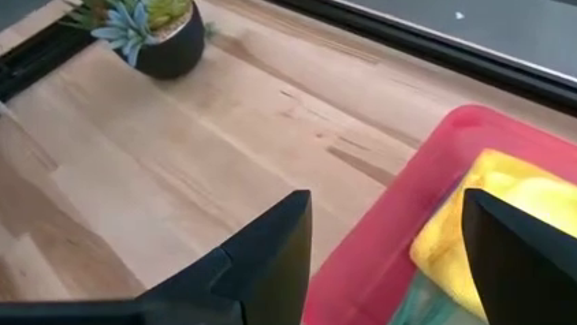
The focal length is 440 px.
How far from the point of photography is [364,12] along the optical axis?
482mm

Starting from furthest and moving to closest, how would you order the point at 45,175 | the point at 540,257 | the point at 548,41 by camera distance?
the point at 548,41
the point at 45,175
the point at 540,257

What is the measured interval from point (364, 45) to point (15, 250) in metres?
0.387

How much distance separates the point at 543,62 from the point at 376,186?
140.1cm

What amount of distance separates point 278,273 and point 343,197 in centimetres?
29.6

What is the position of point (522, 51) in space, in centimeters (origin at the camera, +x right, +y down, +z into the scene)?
(85.5, -40.5, 149.2)

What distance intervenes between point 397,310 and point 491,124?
142 millimetres

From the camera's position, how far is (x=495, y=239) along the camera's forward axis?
8.1 cm

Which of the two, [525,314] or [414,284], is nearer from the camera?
[525,314]

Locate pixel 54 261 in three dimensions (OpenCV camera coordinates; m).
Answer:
(-0.200, 0.084, 0.417)

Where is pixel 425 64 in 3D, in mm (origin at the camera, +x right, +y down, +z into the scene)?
(139, -99, 429)

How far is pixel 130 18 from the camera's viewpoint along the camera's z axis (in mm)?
462

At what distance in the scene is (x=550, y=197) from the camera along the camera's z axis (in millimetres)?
243

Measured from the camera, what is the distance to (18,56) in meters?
0.626

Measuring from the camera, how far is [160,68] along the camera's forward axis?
0.506 meters

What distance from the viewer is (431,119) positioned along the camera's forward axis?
0.385 m

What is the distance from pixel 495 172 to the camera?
10.70 inches

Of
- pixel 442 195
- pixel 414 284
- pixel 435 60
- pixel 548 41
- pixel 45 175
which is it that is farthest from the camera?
pixel 548 41

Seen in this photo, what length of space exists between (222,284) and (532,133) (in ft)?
0.898

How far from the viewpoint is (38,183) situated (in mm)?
485

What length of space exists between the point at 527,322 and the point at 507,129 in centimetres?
24.7

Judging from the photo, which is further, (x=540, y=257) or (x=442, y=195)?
(x=442, y=195)
